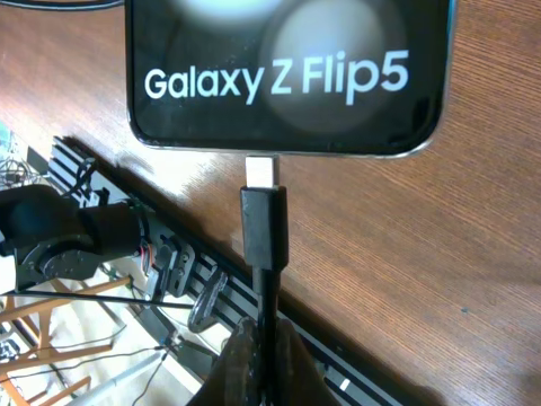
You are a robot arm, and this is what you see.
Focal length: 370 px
Which sits in front relative to the camera, the surface at (436,237) or the charger near (264,227)?
=> The charger near (264,227)
From the charger near (264,227), how far is the surface at (251,125)?
=> About 2.4cm
Compared with the surface at (143,317), is the surface at (140,228) closer to the camera?
=> Yes
In this picture, how far from the camera is the surface at (502,46)?
=> About 24.4cm
What depth would a depth sensor at the camera report for the surface at (357,355)?
=> About 32.8cm
Estimate how far from the lens the surface at (251,125) is.
=> About 7.6cm
How far does the camera sit from the surface at (216,34)?
=> About 7.6cm
how far apart the surface at (143,317) and the surface at (216,34)
=> About 178.5cm
